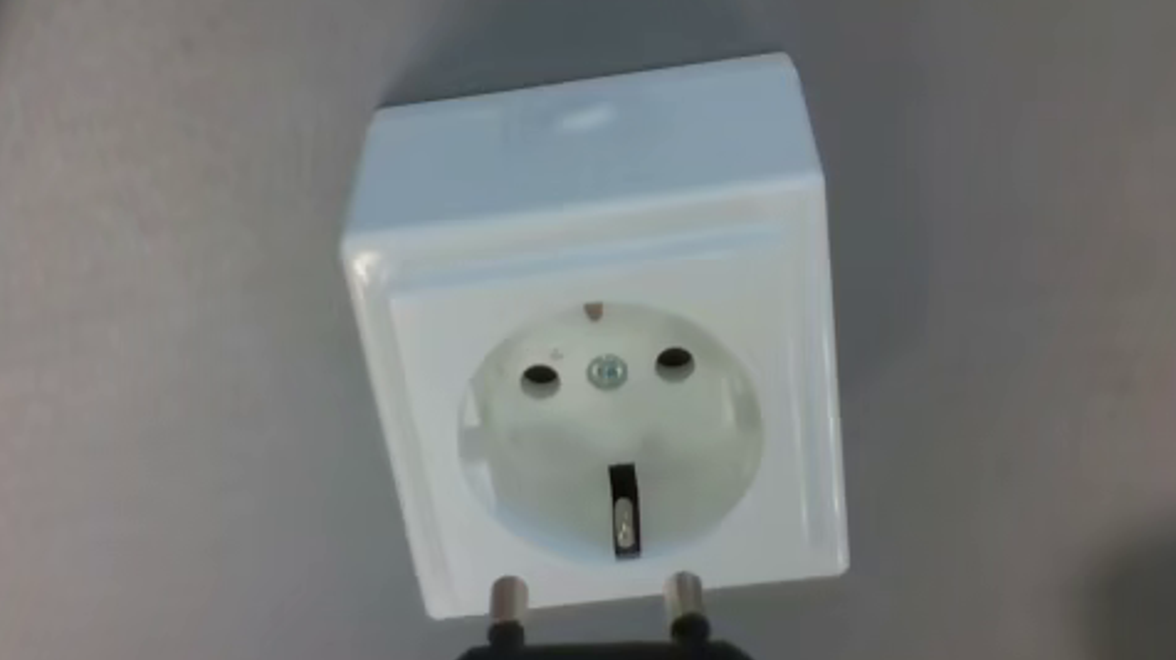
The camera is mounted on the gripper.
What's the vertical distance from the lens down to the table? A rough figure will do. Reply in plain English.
The lens's height over the table is 0.22 m.
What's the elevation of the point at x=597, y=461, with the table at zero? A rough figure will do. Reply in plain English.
The point at x=597, y=461 is 0.03 m above the table.
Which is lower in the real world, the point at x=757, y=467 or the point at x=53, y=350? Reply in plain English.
Of the point at x=757, y=467 and the point at x=53, y=350, the point at x=53, y=350 is lower.
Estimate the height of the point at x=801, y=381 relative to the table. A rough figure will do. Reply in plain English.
Relative to the table, the height of the point at x=801, y=381 is 0.05 m.
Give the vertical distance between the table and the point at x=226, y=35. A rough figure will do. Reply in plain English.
Relative to the table, the height of the point at x=226, y=35 is 0.00 m.
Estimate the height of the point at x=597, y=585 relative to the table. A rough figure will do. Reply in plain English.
The point at x=597, y=585 is 0.05 m above the table.
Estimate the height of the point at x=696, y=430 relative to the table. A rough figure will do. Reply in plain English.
The point at x=696, y=430 is 0.04 m above the table.
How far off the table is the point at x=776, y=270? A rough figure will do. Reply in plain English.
Measured up from the table, the point at x=776, y=270 is at 0.05 m.
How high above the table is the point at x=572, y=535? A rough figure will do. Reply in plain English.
Relative to the table, the height of the point at x=572, y=535 is 0.05 m.
